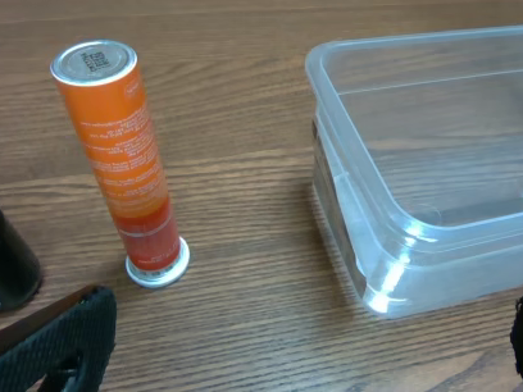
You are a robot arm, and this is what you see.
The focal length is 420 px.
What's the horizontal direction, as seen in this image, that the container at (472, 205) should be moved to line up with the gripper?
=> Left.
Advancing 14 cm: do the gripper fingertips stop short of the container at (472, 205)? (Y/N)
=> Y.
